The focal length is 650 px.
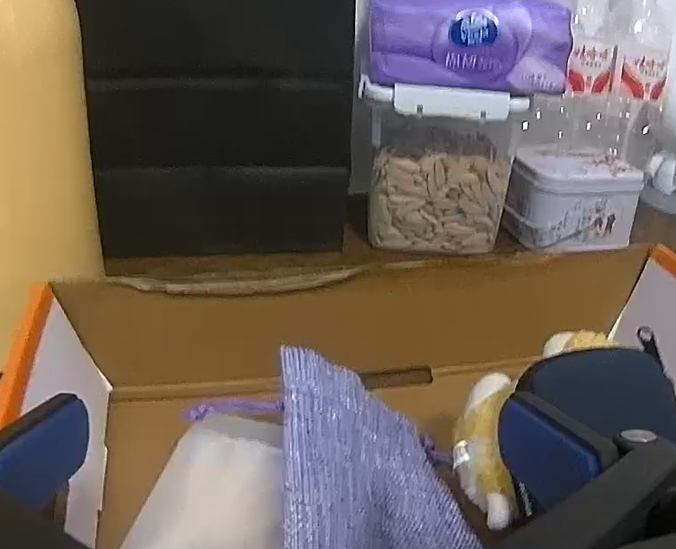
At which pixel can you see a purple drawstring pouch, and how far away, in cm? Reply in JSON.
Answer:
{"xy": [358, 494], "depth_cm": 22.5}

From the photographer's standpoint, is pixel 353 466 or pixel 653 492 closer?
pixel 653 492

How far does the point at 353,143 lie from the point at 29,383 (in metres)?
0.323

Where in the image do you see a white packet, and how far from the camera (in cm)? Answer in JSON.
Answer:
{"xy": [213, 494], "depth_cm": 21.0}

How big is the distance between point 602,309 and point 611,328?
0.76 inches

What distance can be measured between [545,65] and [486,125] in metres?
0.059

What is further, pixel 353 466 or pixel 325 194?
pixel 325 194

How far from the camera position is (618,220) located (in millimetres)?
495

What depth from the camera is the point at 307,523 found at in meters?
0.196

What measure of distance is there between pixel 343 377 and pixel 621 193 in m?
0.336

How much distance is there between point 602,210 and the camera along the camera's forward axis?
485mm

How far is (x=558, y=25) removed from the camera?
15.21 inches

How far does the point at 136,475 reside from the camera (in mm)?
268

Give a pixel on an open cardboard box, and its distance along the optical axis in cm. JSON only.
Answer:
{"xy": [344, 321], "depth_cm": 31.8}

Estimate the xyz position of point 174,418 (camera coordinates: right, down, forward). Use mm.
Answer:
(-79, 70, 302)

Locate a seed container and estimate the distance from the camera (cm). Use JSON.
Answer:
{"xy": [439, 171], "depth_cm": 44.3}

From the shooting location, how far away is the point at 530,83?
16.08 inches

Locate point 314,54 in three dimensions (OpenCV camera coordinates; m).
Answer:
(-0.015, -0.145, 0.409)

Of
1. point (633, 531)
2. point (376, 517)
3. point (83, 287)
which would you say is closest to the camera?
point (633, 531)

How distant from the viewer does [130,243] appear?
45.0cm

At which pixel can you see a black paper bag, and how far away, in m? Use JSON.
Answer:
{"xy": [213, 27], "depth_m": 0.394}

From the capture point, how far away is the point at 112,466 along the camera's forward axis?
0.270 metres
